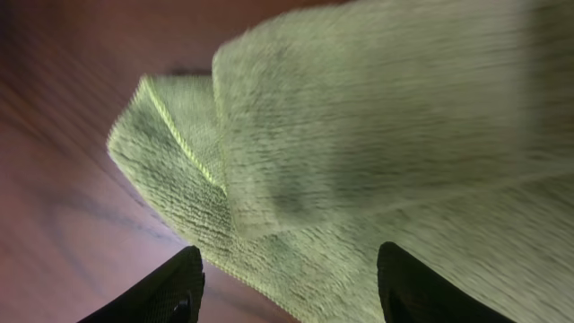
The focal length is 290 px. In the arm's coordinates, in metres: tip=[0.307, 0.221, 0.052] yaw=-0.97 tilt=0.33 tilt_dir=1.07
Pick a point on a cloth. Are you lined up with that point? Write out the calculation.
Cloth: at (371, 130)
Spot straight below the gripper: (301, 212)
Offset right in the image ≈ 0.034 m
Offset up in the image ≈ 0.042 m
Image right, in the arm's axes = (cos(yaw), sin(yaw)) = (cos(-0.97), sin(-0.97)) = (0.565, -0.825)
Image up, in the arm's axes = (-sin(yaw), cos(yaw)) = (0.825, 0.565)
Move = offset right * image right + offset up * image up = 0.034 * (0.565, -0.825) + 0.042 * (0.825, 0.565) = (0.054, -0.004) m
New position = tip + move = (0.307, 0.221) + (0.054, -0.004) = (0.361, 0.217) m
Distance to move = sqrt(0.054^2 + (-0.004)^2) = 0.054 m
Lined up (within 0.02 m)? 0.054 >= 0.02, so no
